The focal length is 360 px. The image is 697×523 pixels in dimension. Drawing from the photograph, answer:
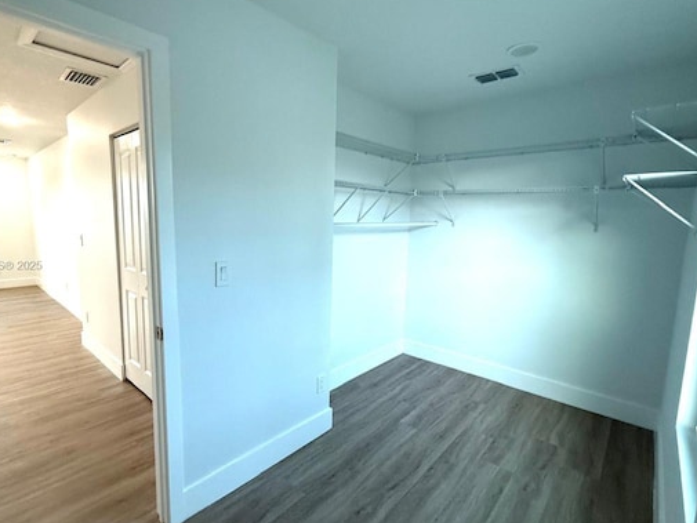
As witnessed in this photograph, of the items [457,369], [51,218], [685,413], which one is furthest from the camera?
[51,218]

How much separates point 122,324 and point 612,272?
3982 millimetres

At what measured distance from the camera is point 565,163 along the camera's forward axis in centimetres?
301

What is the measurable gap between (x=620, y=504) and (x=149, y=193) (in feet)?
9.32

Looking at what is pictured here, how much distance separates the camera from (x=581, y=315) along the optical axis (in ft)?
9.89

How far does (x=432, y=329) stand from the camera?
3781mm

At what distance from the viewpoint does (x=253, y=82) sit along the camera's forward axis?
181 cm

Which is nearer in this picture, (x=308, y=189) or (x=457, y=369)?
(x=308, y=189)

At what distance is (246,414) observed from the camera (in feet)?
6.51

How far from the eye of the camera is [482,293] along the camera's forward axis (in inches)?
137

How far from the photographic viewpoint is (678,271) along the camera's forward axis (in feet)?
8.74

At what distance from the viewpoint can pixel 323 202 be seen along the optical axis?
7.59 feet

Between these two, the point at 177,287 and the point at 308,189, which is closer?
the point at 177,287

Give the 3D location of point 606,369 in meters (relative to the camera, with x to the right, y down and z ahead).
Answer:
(1.92, 0.82, 2.95)

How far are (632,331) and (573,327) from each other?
0.35 meters

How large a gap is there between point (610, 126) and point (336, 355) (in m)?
2.67

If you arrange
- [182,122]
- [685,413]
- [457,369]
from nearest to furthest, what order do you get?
[182,122] → [685,413] → [457,369]

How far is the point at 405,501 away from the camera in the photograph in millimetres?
1967

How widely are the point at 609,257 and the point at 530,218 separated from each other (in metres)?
0.61

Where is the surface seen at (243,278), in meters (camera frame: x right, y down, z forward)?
(-0.57, 0.09, 1.88)

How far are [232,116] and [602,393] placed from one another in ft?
10.7

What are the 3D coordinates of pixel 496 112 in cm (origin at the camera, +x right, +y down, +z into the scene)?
(123, -127, 326)
